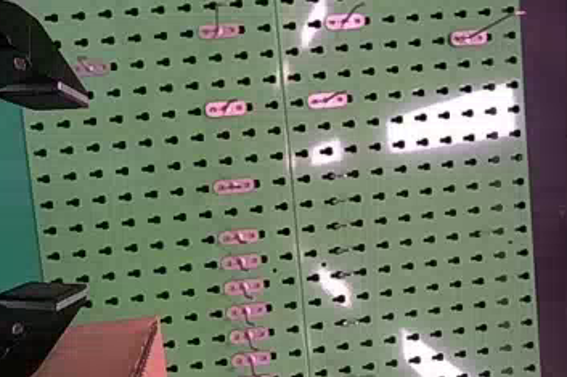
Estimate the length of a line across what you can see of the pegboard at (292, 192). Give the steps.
True size ≈ 109.8 cm
Edge pixels: (34, 192), (527, 192)
Size in the image = 527 - 34 = 493 px
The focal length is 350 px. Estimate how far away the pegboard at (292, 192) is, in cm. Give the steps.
Distance = focal length × true size / size in the image = 350 × 109.8 / 493 = 78.0 cm
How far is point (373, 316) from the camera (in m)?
0.785
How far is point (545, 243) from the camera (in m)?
1.445
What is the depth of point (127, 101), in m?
0.747
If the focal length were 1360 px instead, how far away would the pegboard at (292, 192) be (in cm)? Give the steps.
Distance = focal length × true size / size in the image = 1360 × 109.8 / 493 = 302.9 cm
